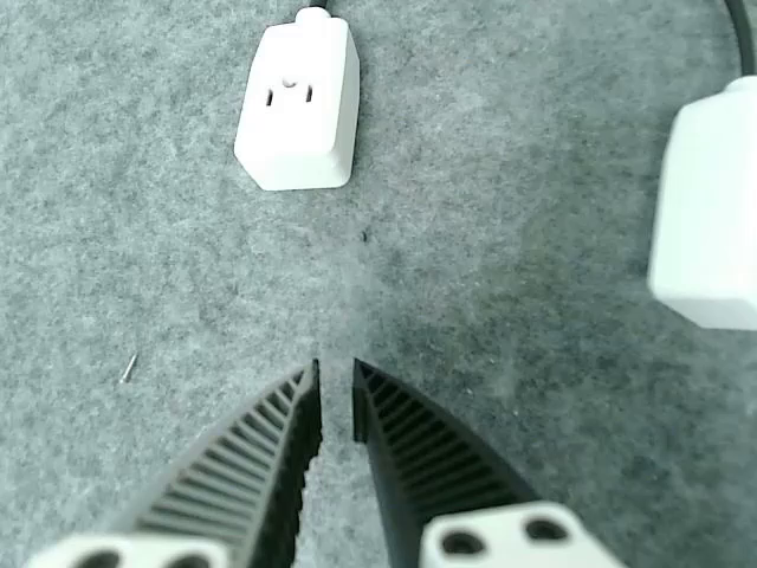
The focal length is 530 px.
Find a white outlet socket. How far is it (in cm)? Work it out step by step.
Pixel: (298, 107)
Opposite edges: (245, 92), (359, 106)
Size in the image = √((359 − 245)² + (106 − 92)²) = 115 px
Real size ≈ 3.3 cm
Depth = focal length × real size ÷ size in the image = 530 × 3.3 ÷ 115 = 15.2 cm
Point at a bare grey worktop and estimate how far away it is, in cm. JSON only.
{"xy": [143, 262], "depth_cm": 17.6}
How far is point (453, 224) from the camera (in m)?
0.153
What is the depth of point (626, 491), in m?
0.129
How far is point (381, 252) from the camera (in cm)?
15.6
